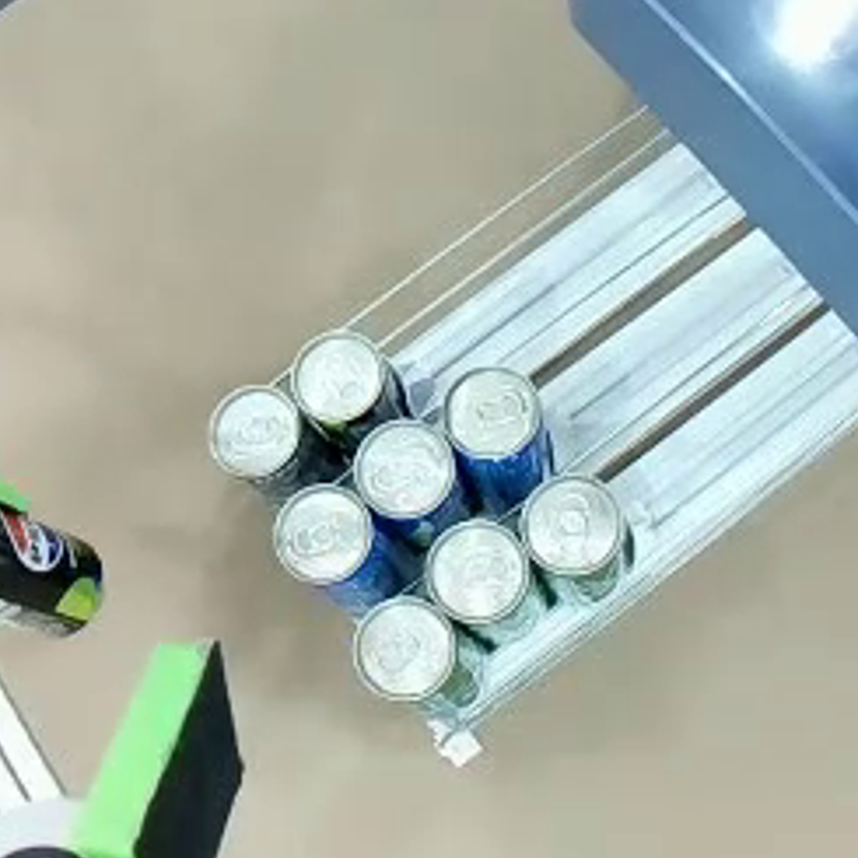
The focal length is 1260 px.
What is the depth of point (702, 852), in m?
0.690
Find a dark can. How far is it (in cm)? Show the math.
Pixel: (404, 460)
Edges: (373, 431), (449, 527)
Span in the image = √((449 − 373)² + (527 − 431)²) = 122 px
Actual span ≈ 6.3 cm
Distance = focal length × actual span / span in the image = 1260 × 6.3 / 122 = 65.1 cm
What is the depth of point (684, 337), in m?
0.793
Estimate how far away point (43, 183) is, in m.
0.880
